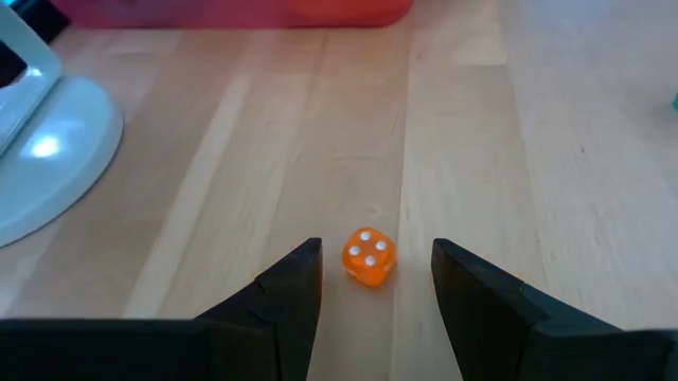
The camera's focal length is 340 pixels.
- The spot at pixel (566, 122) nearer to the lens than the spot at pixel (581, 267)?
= nope
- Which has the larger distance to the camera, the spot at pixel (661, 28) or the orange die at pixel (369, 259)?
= spot at pixel (661, 28)
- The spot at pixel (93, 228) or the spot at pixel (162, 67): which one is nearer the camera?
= spot at pixel (93, 228)
